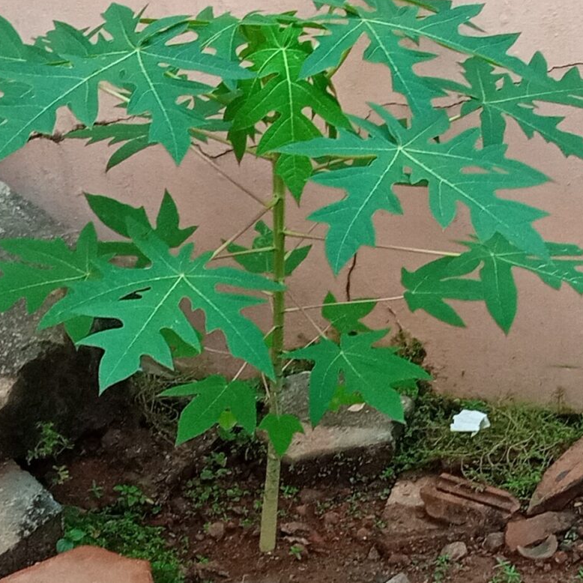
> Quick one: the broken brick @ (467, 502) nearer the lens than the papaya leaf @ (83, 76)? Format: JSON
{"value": false}
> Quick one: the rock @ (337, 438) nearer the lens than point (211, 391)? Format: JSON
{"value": false}
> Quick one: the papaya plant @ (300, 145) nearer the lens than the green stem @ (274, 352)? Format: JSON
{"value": true}
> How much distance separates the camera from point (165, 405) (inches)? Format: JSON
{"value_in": 105.6}
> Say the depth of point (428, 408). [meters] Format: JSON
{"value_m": 2.662}
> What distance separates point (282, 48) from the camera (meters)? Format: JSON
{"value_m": 1.912}
